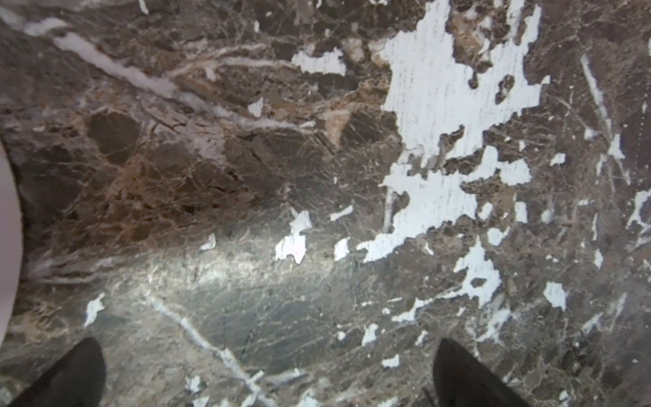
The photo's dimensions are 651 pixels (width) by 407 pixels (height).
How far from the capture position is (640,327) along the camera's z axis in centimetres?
30.1

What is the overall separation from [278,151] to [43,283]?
0.310 feet

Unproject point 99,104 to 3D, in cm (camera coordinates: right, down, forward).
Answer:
(-7.5, -3.0, 10.0)

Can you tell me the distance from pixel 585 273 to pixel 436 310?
11.7 centimetres

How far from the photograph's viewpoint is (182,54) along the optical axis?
107 mm

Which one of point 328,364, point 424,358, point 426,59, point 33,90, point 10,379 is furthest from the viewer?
point 424,358

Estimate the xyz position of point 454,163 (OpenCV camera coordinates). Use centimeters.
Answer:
(6.0, -1.9, 17.7)

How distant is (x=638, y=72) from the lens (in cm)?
22.3

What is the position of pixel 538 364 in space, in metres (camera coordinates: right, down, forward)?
(0.130, 0.092, 0.255)

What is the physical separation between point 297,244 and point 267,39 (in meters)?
0.08

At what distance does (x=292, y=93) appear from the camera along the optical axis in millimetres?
130

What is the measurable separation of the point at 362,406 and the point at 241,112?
0.506ft

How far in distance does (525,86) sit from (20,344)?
0.24 m

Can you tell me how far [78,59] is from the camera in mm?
93

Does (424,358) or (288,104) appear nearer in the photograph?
(288,104)

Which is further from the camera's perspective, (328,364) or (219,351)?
(328,364)

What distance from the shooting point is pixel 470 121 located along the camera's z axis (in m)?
0.17

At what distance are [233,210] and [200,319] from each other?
1.75 inches

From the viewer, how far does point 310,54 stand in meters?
0.13

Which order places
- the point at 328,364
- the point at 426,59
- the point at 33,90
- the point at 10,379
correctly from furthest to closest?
1. the point at 328,364
2. the point at 426,59
3. the point at 10,379
4. the point at 33,90

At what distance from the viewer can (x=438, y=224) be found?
183 millimetres

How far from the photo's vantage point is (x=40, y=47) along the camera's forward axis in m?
0.09

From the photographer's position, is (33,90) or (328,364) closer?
(33,90)
